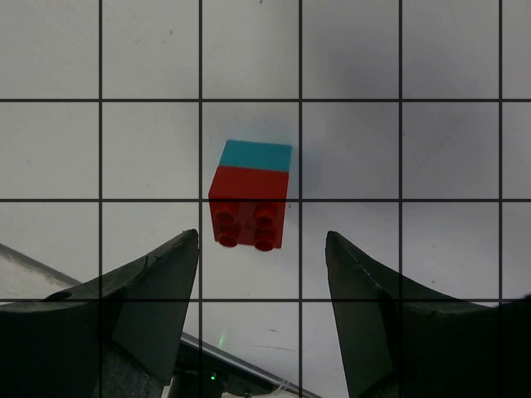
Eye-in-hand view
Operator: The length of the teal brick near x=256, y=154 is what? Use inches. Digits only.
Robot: 1.2
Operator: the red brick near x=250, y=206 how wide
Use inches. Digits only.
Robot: 1.2
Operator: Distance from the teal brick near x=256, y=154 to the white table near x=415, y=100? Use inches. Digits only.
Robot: 2.8
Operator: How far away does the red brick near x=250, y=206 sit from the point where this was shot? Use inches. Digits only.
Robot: 5.3
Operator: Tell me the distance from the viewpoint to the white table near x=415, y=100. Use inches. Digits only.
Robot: 5.1
